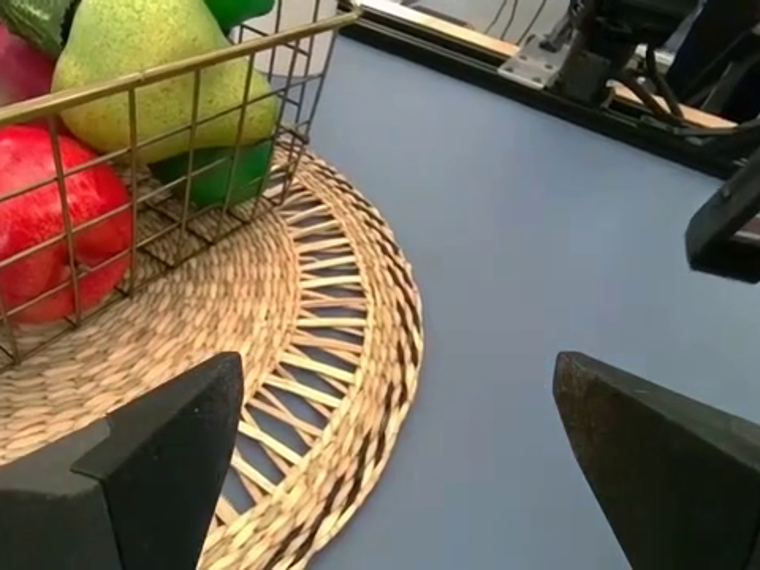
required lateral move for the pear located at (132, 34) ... Left
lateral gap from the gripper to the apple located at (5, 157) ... Left by 13 cm
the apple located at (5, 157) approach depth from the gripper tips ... 9 cm
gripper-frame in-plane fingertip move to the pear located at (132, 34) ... Left by 9 cm and up by 8 cm
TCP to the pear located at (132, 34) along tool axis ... 12 cm
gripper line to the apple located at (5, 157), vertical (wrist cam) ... Up by 4 cm
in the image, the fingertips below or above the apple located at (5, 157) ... Below
